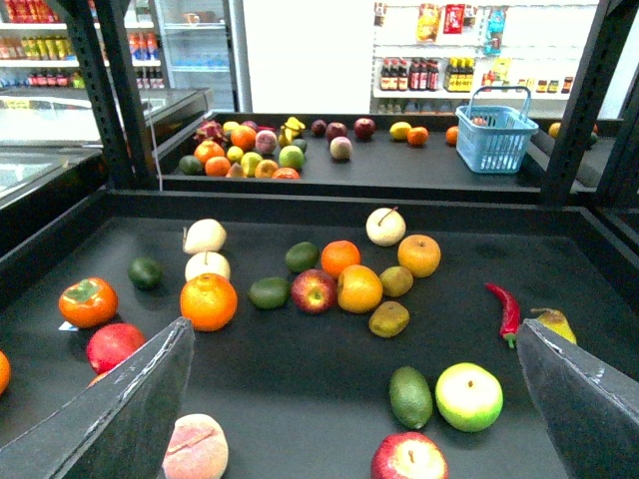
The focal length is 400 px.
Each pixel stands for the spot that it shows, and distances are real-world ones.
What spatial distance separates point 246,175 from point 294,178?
0.216 m

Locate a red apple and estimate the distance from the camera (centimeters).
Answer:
(315,291), 71.0 centimeters

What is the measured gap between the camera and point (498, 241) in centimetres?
95.5

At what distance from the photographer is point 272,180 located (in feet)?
3.758

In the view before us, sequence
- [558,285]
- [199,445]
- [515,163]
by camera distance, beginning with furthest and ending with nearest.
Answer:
[515,163]
[558,285]
[199,445]

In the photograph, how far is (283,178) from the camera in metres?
1.221

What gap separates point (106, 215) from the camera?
3.437 feet

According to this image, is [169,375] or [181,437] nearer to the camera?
[169,375]

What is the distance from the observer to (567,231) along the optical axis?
0.976 meters

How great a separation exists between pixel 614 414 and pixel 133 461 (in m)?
0.089

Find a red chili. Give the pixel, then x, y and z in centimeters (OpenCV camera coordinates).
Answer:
(506,312), at (33.3, 12.2, 70.4)

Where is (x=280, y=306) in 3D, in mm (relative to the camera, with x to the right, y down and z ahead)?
(-75, 117, 748)

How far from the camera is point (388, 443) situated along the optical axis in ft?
1.494

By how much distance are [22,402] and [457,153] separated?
1.566 m

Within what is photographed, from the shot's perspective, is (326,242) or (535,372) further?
(326,242)

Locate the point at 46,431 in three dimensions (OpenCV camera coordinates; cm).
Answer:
(-4.4, 3.0, 6.4)

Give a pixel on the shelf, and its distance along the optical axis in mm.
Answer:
[300,384], 599 mm

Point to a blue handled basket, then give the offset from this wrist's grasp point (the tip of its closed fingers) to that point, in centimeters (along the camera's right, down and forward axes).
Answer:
[495, 135], offset (59.4, -39.8, 125.4)

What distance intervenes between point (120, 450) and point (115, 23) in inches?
40.25

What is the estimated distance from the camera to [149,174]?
1056 mm

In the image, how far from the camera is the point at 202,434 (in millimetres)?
462

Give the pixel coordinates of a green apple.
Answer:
[468, 396]
